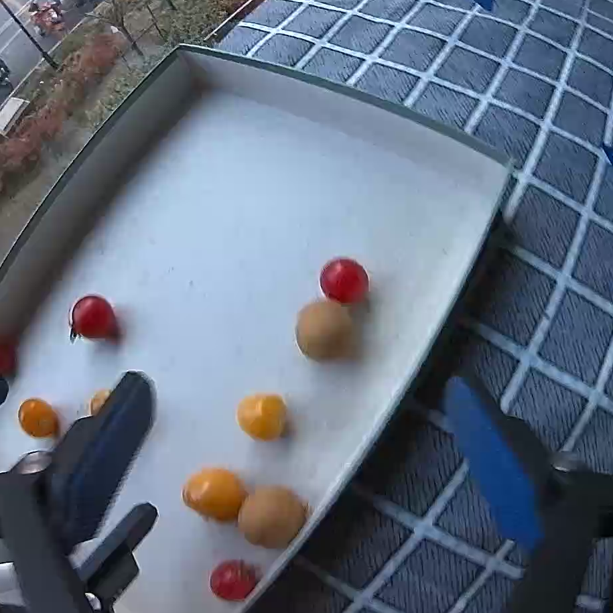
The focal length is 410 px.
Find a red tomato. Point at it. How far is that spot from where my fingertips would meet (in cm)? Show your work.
Where the fingertips would meet: pixel (302, 379), depth ≈ 12.9 cm
Red tomato: pixel (344, 279), depth ≈ 16.9 cm
Ahead = object depth - fingertip depth = 16.9 - 12.9 = 4.0 cm
Right of the fingertips ≈ 1.7 cm
Down from the fingertips ≈ -3.1 cm
Total distance = √(ahead² + right² + down²) = √(4.0² + 1.7² + (-3.1)²) = 5.3 cm
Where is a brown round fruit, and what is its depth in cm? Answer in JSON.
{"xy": [273, 514], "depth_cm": 13.5}
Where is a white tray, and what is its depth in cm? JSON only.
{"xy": [206, 206], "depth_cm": 21.5}
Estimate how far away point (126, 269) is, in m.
0.211
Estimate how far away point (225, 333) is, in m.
0.187
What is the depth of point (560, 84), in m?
0.206
